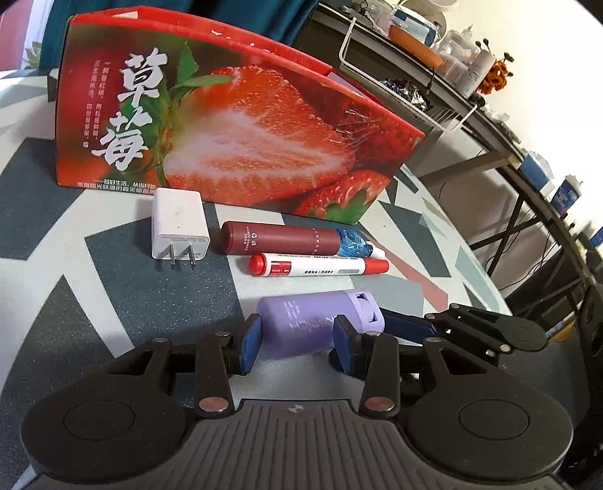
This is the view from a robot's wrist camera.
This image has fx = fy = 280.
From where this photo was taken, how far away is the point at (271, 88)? Roughly 6.4 in from the viewpoint.
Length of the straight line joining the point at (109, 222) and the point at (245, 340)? Best guess: 5.3 in.
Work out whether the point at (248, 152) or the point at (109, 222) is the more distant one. It would be the point at (248, 152).
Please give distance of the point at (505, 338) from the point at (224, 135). ~9.6 in
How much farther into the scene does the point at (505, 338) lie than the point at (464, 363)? The gap is 2.9 in.
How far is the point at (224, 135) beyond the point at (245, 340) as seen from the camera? About 2.8 in.
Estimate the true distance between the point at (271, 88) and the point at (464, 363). I get 7.3 in.
